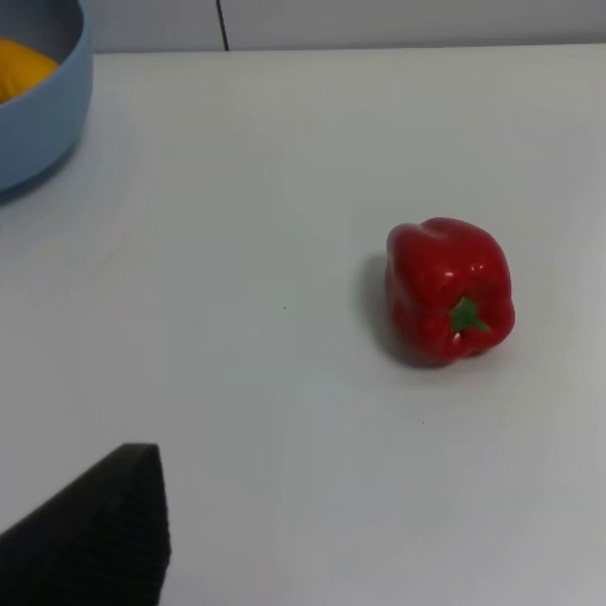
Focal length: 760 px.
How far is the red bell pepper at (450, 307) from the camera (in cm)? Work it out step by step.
Physical size ≈ 8.8 cm
Endpoints: (440, 219), (456, 358)
Size in the image = √((456 − 440)² + (358 − 219)²) = 140 px
Depth = focal length × physical size ÷ size in the image = 760 × 8.8 ÷ 140 = 47.8 cm
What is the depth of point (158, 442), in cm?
43.0
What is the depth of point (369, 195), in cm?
56.3
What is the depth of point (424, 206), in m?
0.555
